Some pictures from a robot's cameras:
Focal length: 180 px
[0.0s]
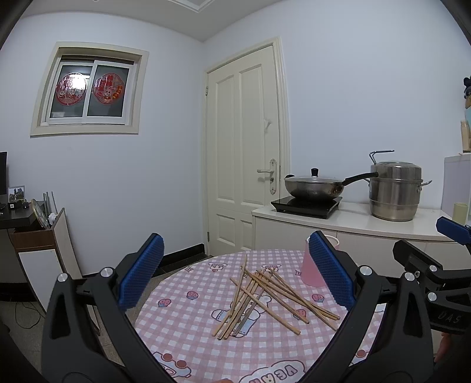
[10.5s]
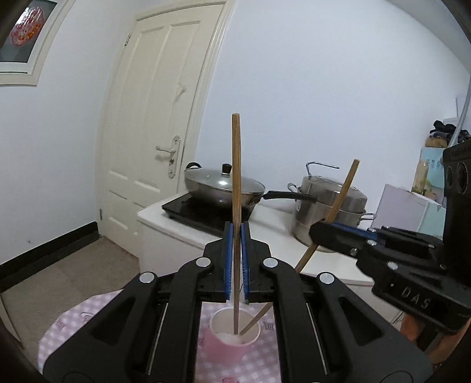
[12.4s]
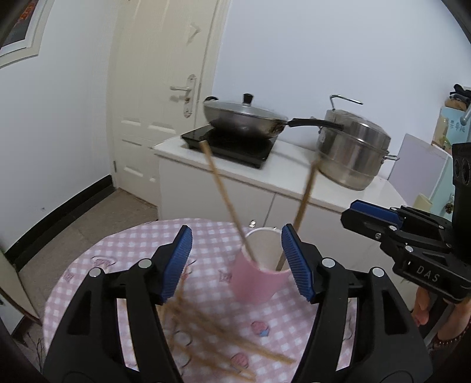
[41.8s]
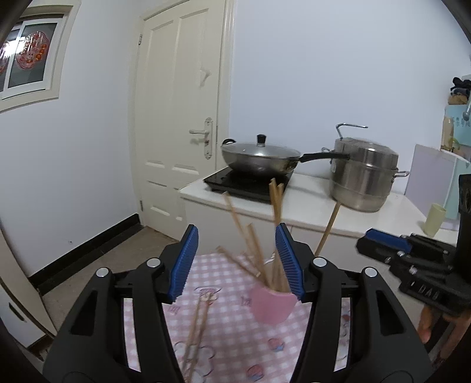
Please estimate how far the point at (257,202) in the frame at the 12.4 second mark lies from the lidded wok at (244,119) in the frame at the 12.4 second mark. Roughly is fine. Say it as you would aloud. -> twenty-five centimetres
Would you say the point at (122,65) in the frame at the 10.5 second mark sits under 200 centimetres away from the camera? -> yep
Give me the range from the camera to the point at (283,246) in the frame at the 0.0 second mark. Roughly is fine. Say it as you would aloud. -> seventy-two centimetres
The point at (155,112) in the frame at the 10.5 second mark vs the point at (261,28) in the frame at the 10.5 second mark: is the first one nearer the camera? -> nope
